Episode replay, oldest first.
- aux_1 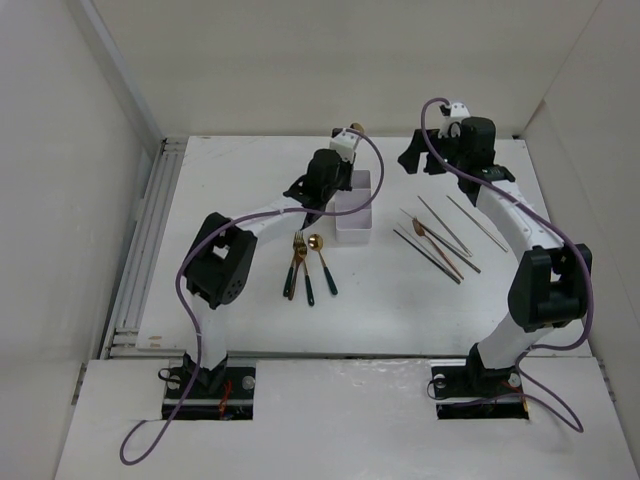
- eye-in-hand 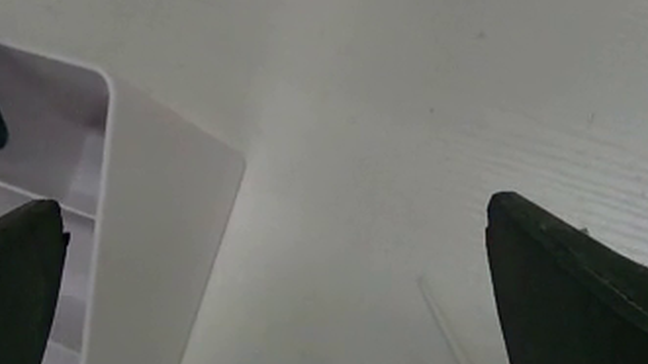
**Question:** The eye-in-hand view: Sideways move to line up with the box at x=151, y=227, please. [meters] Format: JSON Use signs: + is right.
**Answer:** {"right_m": -0.05}

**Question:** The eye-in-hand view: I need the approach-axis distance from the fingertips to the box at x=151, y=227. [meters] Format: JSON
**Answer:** {"result_m": 0.08}

